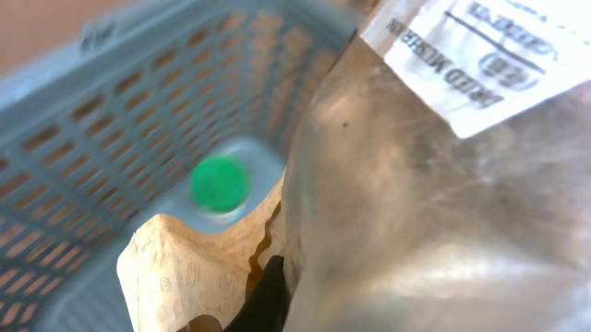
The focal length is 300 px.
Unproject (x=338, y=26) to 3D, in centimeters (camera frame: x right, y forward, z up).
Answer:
(3.4, 24.3, 11.4)

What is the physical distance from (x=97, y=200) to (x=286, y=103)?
0.222 m

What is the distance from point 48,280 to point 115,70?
0.251 meters

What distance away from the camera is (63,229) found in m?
0.282

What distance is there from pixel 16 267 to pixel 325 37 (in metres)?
0.339

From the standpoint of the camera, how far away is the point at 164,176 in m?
0.364

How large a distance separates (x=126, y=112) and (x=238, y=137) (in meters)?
0.202

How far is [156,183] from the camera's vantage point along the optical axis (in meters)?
0.359

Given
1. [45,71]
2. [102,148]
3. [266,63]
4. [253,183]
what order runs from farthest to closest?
[253,183] → [266,63] → [102,148] → [45,71]

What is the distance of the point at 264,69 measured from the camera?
32.6 cm

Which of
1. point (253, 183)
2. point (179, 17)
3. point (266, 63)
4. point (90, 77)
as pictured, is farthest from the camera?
point (253, 183)

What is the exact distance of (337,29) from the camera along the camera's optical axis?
0.802ft

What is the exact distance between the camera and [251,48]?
30.4 cm

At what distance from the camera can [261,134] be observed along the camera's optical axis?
43.1 cm

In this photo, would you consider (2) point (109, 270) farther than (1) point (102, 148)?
Yes

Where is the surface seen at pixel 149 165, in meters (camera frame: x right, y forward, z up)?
(-0.159, 0.322, 0.001)

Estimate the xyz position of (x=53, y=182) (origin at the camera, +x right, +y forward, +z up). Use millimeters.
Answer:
(-192, 233, -12)

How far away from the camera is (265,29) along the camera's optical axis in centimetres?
28.0

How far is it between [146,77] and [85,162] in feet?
0.291

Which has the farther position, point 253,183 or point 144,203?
point 253,183

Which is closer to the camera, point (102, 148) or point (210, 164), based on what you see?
point (102, 148)

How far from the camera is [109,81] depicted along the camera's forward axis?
21.2cm

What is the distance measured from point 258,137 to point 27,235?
276 mm
